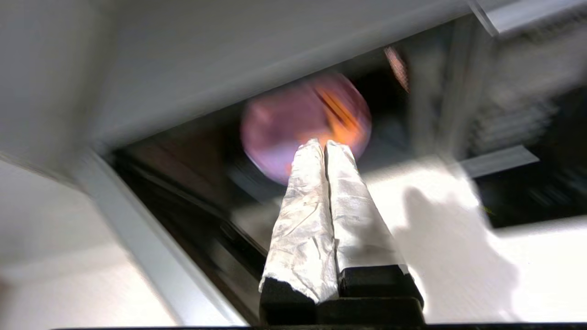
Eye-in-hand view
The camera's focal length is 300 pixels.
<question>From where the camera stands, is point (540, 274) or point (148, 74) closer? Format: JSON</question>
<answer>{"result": "point (148, 74)"}</answer>
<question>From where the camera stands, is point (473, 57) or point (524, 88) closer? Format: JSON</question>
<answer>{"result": "point (473, 57)"}</answer>
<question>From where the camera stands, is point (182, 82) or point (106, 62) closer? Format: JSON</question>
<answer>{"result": "point (182, 82)"}</answer>
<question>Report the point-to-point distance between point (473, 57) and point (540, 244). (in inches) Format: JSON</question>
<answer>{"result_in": 10.8}</answer>
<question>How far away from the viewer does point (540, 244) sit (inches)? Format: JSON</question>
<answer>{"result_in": 14.7}</answer>
